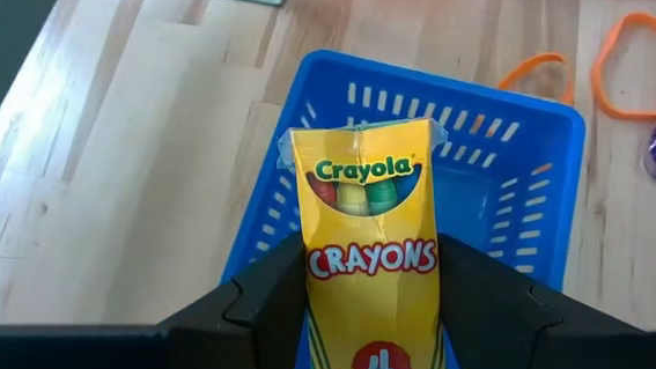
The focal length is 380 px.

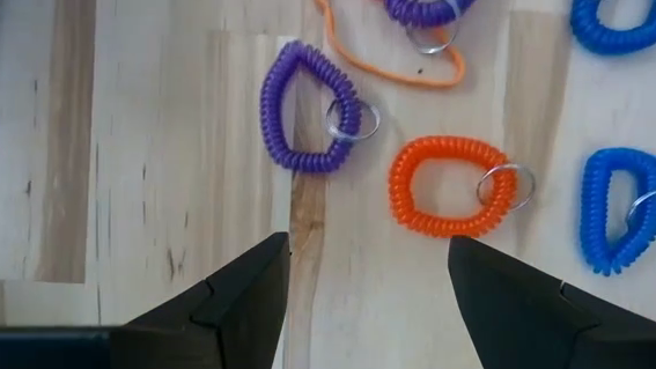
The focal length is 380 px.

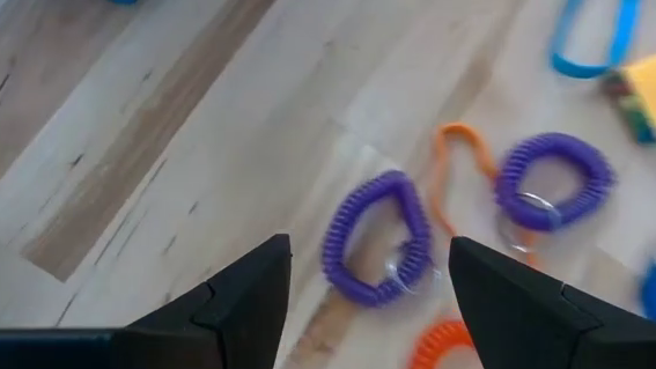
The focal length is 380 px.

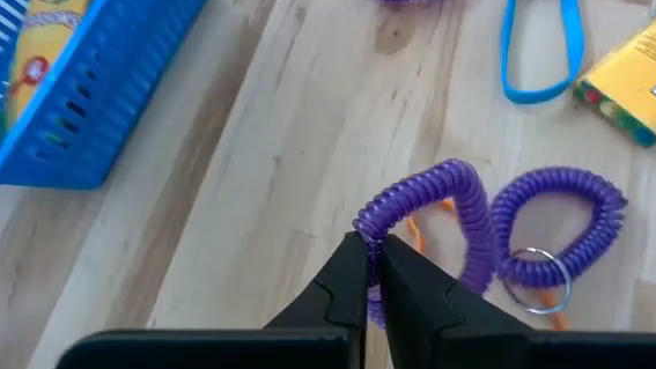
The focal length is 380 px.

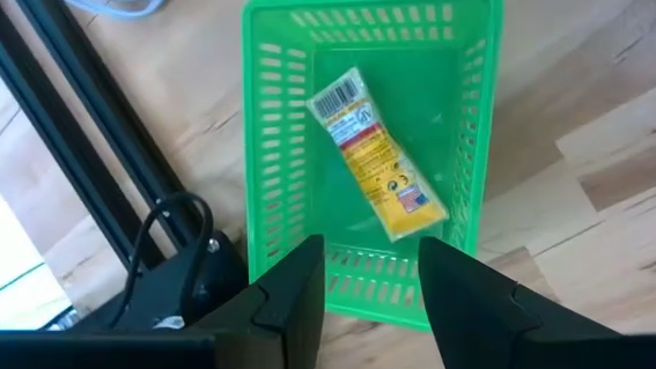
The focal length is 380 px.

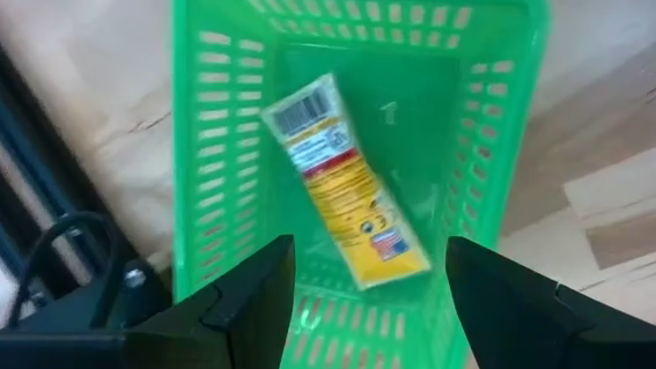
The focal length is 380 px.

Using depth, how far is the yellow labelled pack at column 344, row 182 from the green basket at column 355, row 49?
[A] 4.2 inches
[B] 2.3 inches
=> B
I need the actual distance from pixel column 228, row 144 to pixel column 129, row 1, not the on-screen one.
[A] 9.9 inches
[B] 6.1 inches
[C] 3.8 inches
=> C
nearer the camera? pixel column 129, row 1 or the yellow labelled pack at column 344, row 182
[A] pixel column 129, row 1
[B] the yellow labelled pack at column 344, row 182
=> B
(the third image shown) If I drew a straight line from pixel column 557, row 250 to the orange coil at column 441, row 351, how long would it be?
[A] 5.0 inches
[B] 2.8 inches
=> B
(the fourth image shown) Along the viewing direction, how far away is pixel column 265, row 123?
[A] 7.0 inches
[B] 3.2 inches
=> A
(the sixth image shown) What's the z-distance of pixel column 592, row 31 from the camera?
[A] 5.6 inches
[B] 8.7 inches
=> A
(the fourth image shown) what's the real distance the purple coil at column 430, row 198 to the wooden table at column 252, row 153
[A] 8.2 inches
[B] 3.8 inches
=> B
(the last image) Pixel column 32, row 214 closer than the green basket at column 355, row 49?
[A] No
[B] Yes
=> A
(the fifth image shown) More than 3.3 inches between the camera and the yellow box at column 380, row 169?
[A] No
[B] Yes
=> B
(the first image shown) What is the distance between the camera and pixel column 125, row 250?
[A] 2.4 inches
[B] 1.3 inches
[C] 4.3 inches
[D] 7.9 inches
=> D
